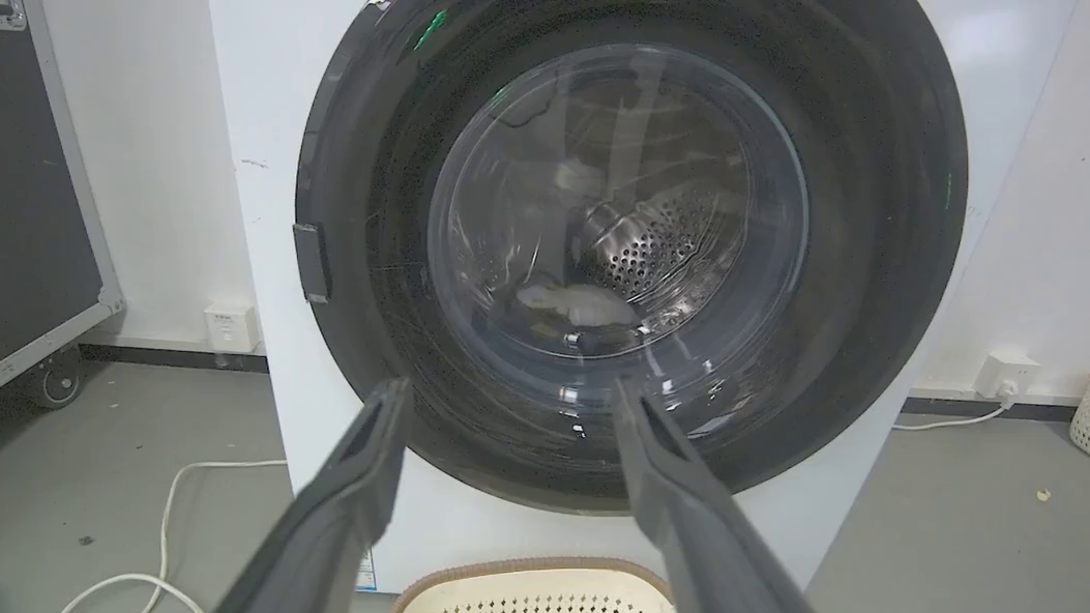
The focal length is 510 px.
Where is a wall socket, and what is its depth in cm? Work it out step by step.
Position in the image: (1006, 366)
Opposite edges: (992, 397), (1020, 351)
Span in pixels = √((1020 − 992)² + (397 − 351)²) = 54 px
Actual span ≈ 11.7 cm
Distance from the camera = focal length × actual span / span in pixels = 510 × 11.7 / 54 = 110.5 cm
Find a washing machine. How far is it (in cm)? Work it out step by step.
Position in the image: (584, 193)
Opposite edges: (258, 296), (948, 296)
Span in pixels = 948 − 258 = 690 px
Actual span ≈ 55.1 cm
Distance from the camera = focal length × actual span / span in pixels = 510 × 55.1 / 690 = 40.7 cm
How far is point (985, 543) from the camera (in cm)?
79.1
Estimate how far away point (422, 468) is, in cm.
53.2
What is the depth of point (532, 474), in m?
0.48
